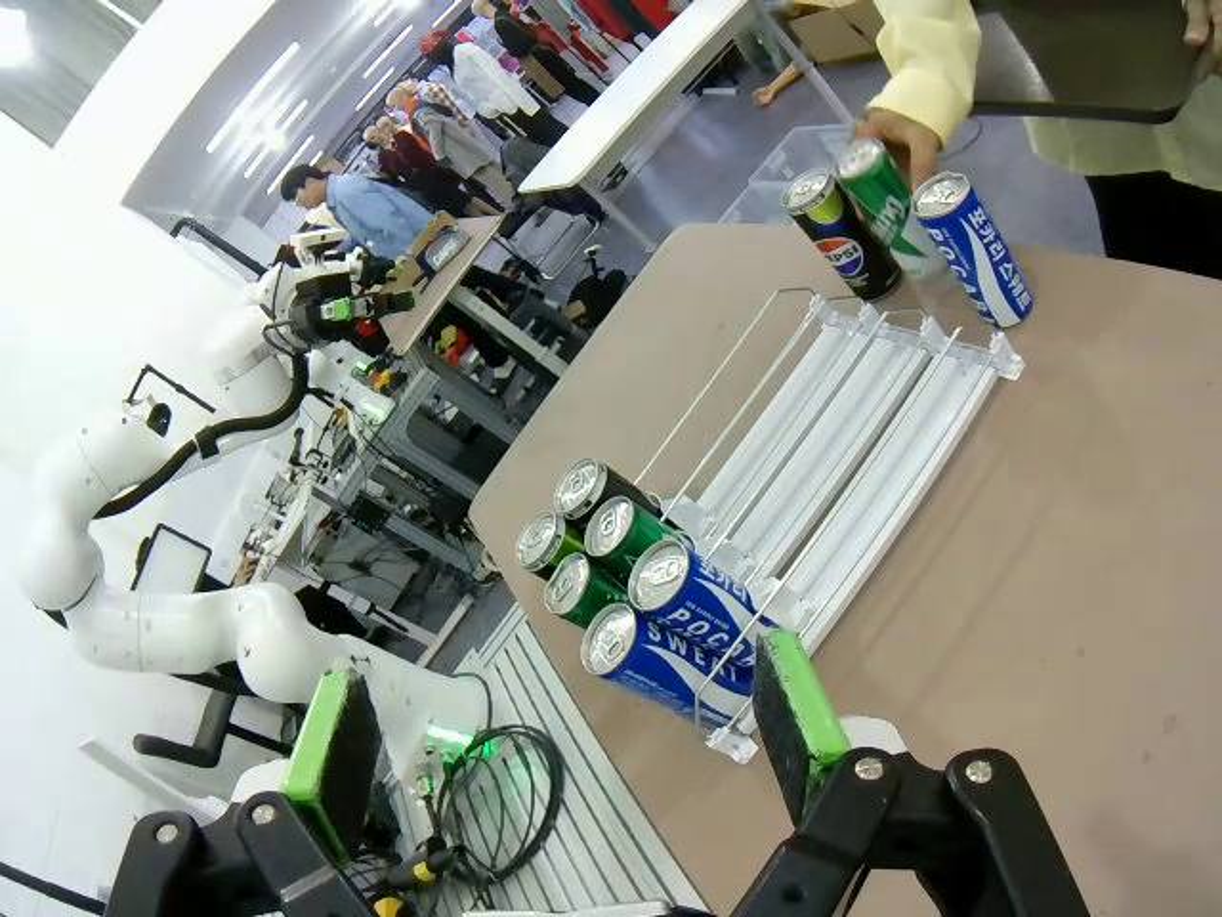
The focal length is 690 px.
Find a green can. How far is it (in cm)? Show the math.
Pixel: (579, 591)
Endpoints: (564, 618), (601, 572)
Span in the image = sqrt((601 - 564)^2 + (618 - 572)^2) = 59 px
Actual span ≈ 4.4 cm
Depth = focal length * actual span / span in the image = 690 * 4.4 / 59 = 51.5 cm
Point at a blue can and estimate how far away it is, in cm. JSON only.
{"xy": [631, 650], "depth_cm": 43.6}
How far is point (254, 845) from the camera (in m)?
0.075
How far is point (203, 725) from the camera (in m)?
2.695
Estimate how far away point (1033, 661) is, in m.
0.363
